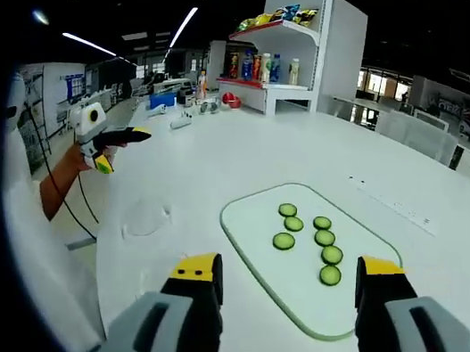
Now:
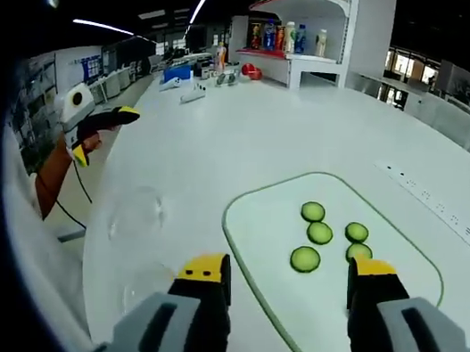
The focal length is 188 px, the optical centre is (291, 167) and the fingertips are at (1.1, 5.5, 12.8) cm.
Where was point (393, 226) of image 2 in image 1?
[353, 219]
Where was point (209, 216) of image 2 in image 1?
[207, 219]
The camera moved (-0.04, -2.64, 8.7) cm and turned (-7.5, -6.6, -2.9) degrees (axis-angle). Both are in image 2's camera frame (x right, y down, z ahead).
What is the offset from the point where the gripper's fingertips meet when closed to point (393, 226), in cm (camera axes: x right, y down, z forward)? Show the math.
Same point in image 1: (353, 219)
Lens distortion: too large to triangulate
Depth ≈ 24.1 cm
Right of the camera ≈ 15.2 cm
Down from the camera ≈ 8.9 cm
Offset = (right, down, depth) - fingertips = (15.2, 8.9, 24.1) - (1.1, 5.5, 12.8) = (14.1, 3.4, 11.3) cm
Would the fingertips close on that exact spot? no
